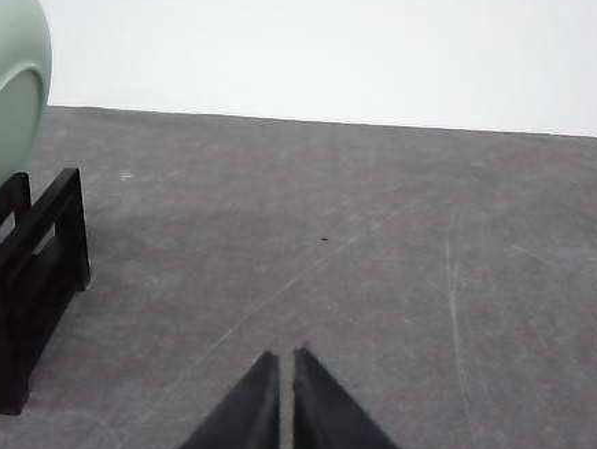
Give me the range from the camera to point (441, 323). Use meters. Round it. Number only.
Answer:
0.39
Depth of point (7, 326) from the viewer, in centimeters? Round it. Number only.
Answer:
27
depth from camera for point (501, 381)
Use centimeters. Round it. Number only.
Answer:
34
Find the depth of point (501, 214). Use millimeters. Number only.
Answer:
536
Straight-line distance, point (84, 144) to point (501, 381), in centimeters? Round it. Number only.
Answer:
44
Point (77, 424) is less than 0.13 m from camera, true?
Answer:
nope
